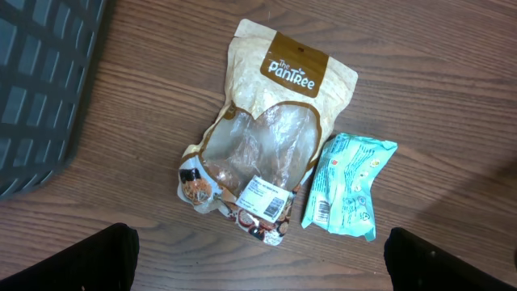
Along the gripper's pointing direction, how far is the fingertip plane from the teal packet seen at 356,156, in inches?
7
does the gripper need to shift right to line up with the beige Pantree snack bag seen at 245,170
no
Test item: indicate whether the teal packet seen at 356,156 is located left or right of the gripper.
right
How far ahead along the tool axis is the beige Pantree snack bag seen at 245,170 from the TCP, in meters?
0.17
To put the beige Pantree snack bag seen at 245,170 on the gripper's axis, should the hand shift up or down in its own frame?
down
